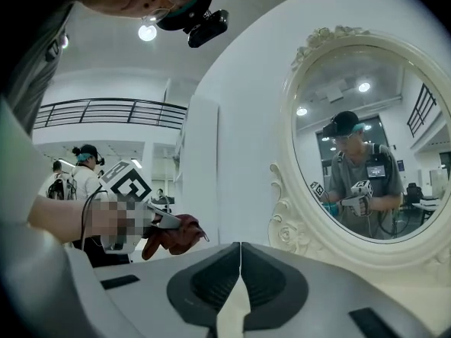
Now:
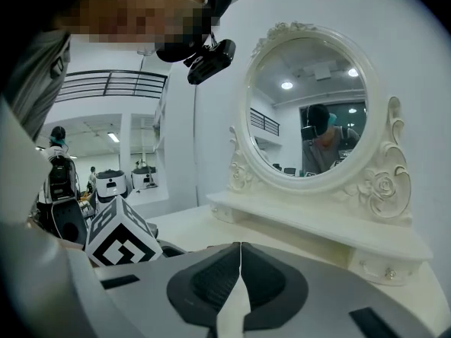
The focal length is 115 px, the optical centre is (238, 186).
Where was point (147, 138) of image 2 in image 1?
[169, 167]
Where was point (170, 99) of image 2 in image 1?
[189, 128]
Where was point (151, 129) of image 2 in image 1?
[172, 160]
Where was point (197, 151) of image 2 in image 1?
[221, 188]
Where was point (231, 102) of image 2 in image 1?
[265, 130]
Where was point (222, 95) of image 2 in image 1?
[252, 122]
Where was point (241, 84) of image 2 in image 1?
[282, 105]
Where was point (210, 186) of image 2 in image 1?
[237, 235]
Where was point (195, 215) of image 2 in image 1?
hidden
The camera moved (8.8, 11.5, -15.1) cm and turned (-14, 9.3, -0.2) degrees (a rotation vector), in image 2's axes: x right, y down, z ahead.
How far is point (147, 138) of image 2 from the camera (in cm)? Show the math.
Match in image 1: (169, 167)
Lens distortion: too large to triangulate
Depth by eye ~ 308.2 cm
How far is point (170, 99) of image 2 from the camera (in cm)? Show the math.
Match in image 1: (189, 128)
Lens distortion: too large to triangulate
Depth by eye ~ 74.1 cm
